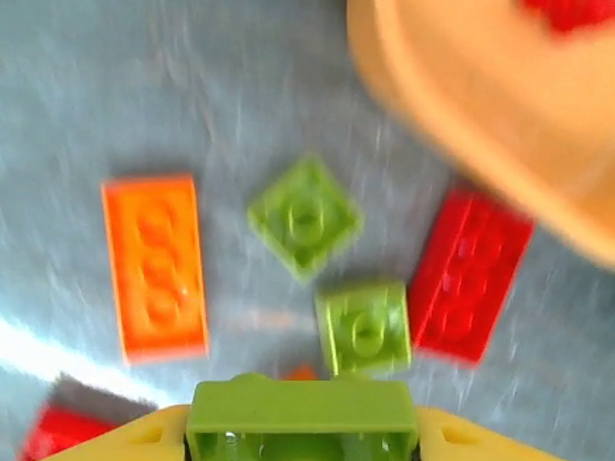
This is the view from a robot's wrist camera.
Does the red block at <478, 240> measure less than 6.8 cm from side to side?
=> Yes
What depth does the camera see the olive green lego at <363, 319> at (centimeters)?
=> The camera is 21.5 cm from the olive green lego at <363, 319>.
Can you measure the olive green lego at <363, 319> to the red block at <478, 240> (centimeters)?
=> Straight line: 5.6 cm.
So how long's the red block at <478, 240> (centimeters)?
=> 6.4 cm end to end.
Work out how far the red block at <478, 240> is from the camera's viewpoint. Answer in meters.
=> Depth: 0.219 m.
